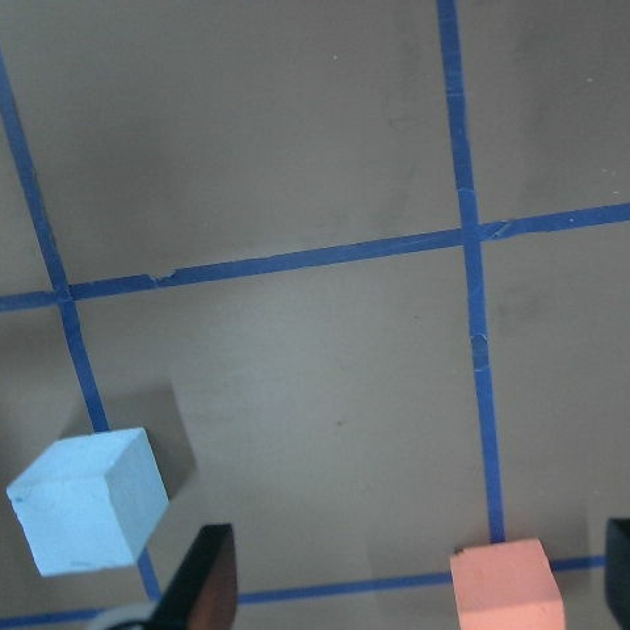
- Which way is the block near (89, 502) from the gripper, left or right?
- Left!
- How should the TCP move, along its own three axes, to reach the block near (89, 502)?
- Left 16.8 cm; down 6.5 cm; forward 17.0 cm
